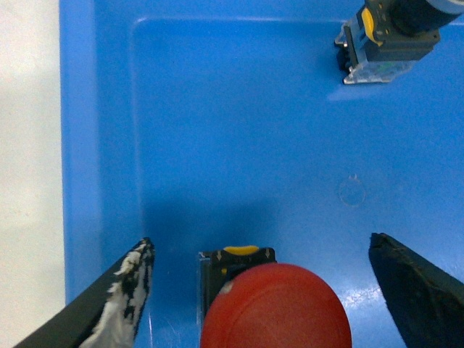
1. Is the gripper lined up with the shallow blue tray at (217,130) to within 37 mm?
yep
2. how far in front of the tool tip is the shallow blue tray at (217,130), along the approach
Give it in millimeters.
68 mm.
3. From the tips of the fingers, how far is it to the red button at (276,307)? Give it in millimeters.
Approximately 30 mm.
